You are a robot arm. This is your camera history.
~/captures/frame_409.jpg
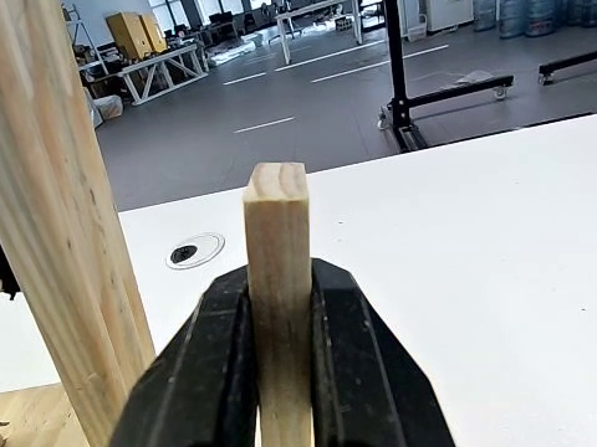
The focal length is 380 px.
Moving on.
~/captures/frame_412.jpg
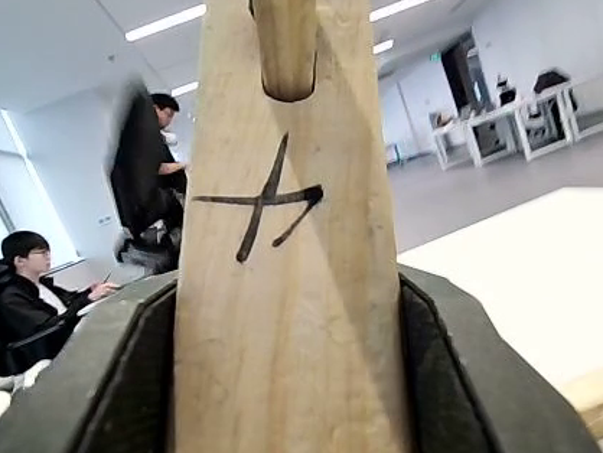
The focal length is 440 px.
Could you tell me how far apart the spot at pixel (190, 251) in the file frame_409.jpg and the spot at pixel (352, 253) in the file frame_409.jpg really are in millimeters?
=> 161 millimetres
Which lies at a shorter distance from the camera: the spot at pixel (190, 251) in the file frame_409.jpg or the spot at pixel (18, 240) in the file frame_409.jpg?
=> the spot at pixel (18, 240) in the file frame_409.jpg
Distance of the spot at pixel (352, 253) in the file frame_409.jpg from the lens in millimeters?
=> 302 millimetres
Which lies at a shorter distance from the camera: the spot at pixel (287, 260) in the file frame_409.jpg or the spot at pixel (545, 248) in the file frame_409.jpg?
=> the spot at pixel (287, 260) in the file frame_409.jpg
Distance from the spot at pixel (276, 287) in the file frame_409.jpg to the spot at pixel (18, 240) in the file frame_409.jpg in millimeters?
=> 69 millimetres
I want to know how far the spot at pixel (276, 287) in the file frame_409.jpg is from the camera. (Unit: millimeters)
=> 73 millimetres
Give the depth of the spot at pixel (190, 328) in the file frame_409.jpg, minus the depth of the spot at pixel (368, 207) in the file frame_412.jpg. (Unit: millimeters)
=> -21 millimetres
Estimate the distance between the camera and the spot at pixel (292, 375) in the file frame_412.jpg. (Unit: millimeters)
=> 74 millimetres
